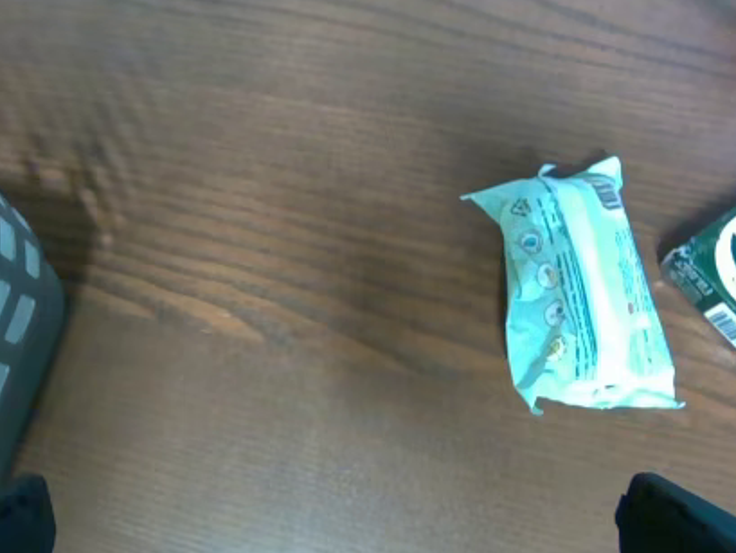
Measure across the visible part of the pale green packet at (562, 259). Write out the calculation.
Physical size: about 10.9 cm
Edge pixels: (540, 174), (601, 407)
Apparent size = sqrt((601 - 540)^2 + (407 - 174)^2) = 241 px
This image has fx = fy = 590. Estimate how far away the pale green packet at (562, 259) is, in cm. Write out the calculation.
Distance = focal length * physical size / apparent size = 590 * 10.9 / 241 = 26.7 cm
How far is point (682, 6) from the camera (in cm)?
33.4
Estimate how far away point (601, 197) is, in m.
0.266
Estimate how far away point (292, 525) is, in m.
0.273
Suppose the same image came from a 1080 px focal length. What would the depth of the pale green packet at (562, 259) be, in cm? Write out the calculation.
Distance = focal length * physical size / apparent size = 1080 * 10.9 / 241 = 48.8 cm
